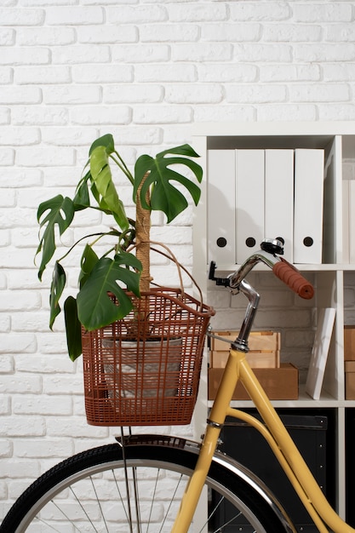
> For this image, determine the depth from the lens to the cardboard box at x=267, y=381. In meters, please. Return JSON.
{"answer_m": 2.43}
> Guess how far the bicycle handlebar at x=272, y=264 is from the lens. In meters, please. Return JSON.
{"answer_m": 1.91}
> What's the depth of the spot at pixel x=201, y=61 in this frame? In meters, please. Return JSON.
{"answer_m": 2.88}
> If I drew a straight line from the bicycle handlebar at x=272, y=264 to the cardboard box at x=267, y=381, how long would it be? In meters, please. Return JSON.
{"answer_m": 0.62}
